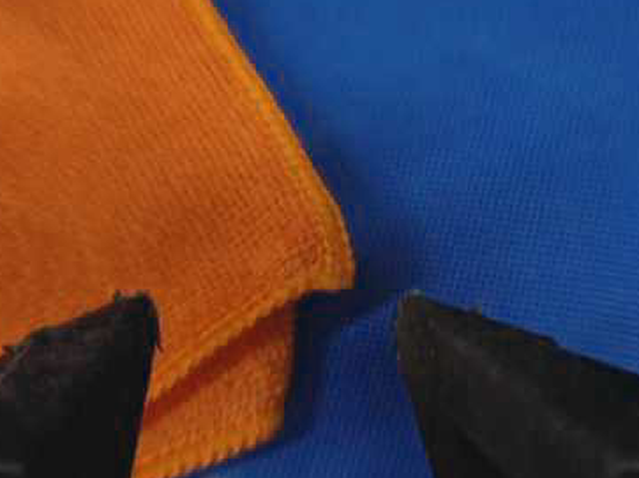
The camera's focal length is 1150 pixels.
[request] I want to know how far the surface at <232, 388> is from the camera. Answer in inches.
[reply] approx. 8.1 inches
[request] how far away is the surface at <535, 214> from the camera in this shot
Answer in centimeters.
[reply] approx. 23.0 centimeters
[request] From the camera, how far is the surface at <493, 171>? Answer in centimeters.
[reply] approx. 23.2 centimeters
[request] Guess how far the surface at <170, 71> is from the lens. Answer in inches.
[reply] approx. 9.0 inches
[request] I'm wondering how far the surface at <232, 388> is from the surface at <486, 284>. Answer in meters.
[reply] approx. 0.055 meters
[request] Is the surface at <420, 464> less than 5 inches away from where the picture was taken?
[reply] no
